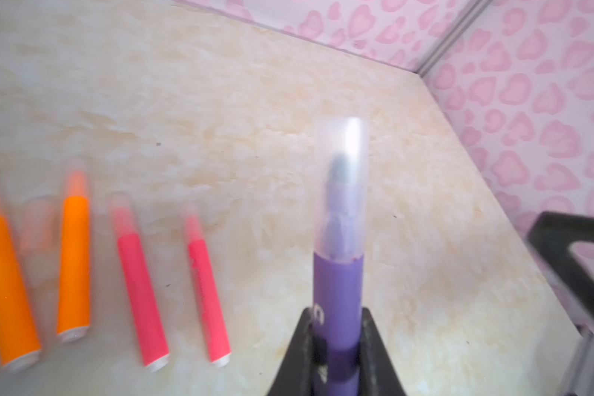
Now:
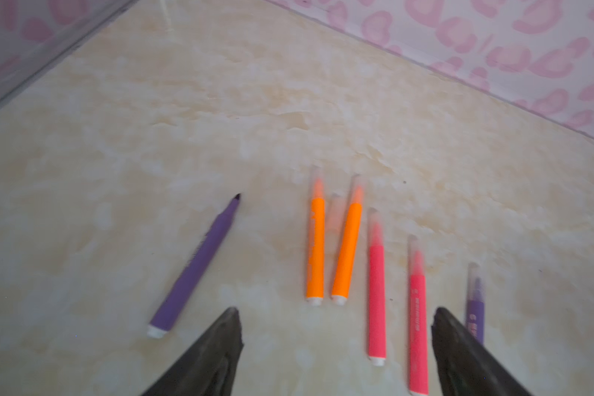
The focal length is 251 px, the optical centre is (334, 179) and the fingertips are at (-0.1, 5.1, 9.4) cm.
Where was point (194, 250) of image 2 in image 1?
out of view
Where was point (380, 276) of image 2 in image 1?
[137, 269]
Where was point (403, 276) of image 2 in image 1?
[178, 251]
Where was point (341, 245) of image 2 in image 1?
[62, 261]
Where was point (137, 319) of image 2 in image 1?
out of view
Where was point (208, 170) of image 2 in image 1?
out of view
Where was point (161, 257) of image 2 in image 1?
out of view
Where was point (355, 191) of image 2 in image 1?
[67, 180]
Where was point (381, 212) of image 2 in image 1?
[128, 191]
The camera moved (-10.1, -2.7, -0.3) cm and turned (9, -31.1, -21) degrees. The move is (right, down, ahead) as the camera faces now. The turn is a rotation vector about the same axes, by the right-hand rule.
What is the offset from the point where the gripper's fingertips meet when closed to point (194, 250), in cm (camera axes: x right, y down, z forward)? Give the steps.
Same point in image 1: out of view, so can't triangulate
Depth ≈ 22.8 cm
Right of the camera ≈ -12.7 cm
Down from the camera ≈ 6.0 cm
Offset = (right, down, depth) - fingertips = (-12.7, 6.0, 22.8) - (-0.1, 5.1, 9.4) = (-12.6, 0.9, 13.4) cm
Between the fingers? no
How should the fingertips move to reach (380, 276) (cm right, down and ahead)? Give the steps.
Same point in image 1: (137, 269)
Lens distortion: small
With the camera's turn undone = (137, 269) rotated by (-9, 31.1, 21) degrees = (277, 247)
Shift in x = 277 - 380 = -103 px
Pixels from centre = 277 - 334 = -57 px
Depth = (focal length · move right - pixels from centre · move ahead) / shift = (251 · (-10.1) - (-57) · (-0.3)) / (-103) = (-2535.1 - 17.1) / (-103) = -2552.2 / (-103) = 24.8 cm
Right of the camera ≈ 4.6 cm
Down from the camera ≈ 9.0 cm
Offset = (right, down, depth) - fingertips = (4.6, 9.0, 24.8) - (-0.1, 5.1, 9.4) = (4.7, 3.9, 15.4) cm
Between the fingers? no
